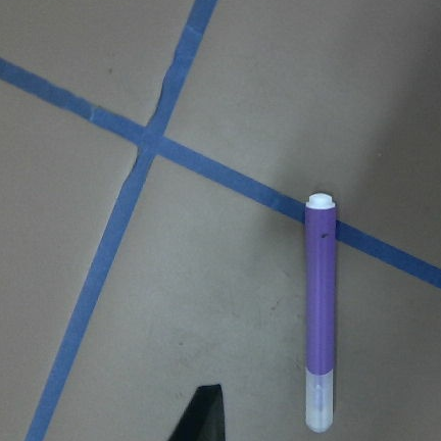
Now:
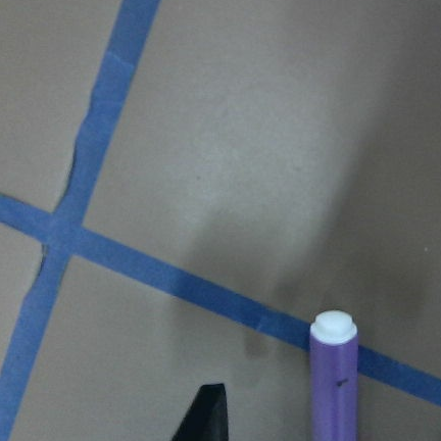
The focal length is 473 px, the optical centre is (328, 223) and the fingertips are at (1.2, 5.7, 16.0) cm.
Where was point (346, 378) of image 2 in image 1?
[327, 233]
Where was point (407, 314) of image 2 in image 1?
[369, 199]
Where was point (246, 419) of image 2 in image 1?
[263, 272]
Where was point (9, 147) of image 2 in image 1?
[122, 84]
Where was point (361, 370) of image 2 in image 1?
[339, 237]
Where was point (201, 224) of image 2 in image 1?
[239, 134]
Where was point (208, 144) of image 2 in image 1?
[245, 83]
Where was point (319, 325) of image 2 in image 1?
[311, 200]
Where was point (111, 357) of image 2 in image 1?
[176, 225]
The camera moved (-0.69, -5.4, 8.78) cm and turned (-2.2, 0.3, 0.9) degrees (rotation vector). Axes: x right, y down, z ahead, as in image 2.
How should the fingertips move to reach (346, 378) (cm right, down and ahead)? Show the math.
Match in image 1: (327, 233)
Lens distortion: small
Corrected for the turn = (327, 233) rotated by (2.2, -0.3, -0.9) degrees = (325, 215)
Parallax in y = 215 - 378 = -163 px
Pixels from centre = 215 - 223 = -8 px
Depth = (focal length * move down - pixels from centre * move ahead) / parallax = (473 * (-5.4) - (-8) * 8.78) / (-163) = (-2554.2 - (-70.24)) / (-163) = -2483.96 / (-163) = 15.2 cm
Right of the camera = (x - centre x) * depth / focal length = (346 - 328) * 15.2 / 473 = 0.6 cm
Down from the camera = (y - centre y) * depth / focal length = (378 - 223) * 15.2 / 473 = 5.0 cm
From the fingertips = (right, down, depth) - fingertips = (0.6, 5.0, 15.2) - (1.2, 5.7, 16.0) = (-0.6, -0.7, -0.8) cm
Between the fingers? yes
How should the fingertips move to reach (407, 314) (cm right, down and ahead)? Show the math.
Match in image 1: (369, 199)
Lens distortion: small
Corrected for the turn = (369, 199) rotated by (2.2, -0.3, -0.9) degrees = (366, 180)
Parallax in y = 180 - 314 = -134 px
Pixels from centre = 180 - 223 = -43 px
Depth = (focal length * move down - pixels from centre * move ahead) / parallax = (473 * (-5.4) - (-43) * 8.78) / (-134) = (-2554.2 - (-377.54)) / (-134) = -2176.66 / (-134) = 16.2 cm
Right of the camera = (x - centre x) * depth / focal length = (407 - 328) * 16.2 / 473 = 2.7 cm
Down from the camera = (y - centre y) * depth / focal length = (314 - 223) * 16.2 / 473 = 3.1 cm
From the fingertips = (right, down, depth) - fingertips = (2.7, 3.1, 16.2) - (1.2, 5.7, 16.0) = (1.5, -2.6, 0.2) cm
Between the fingers? no
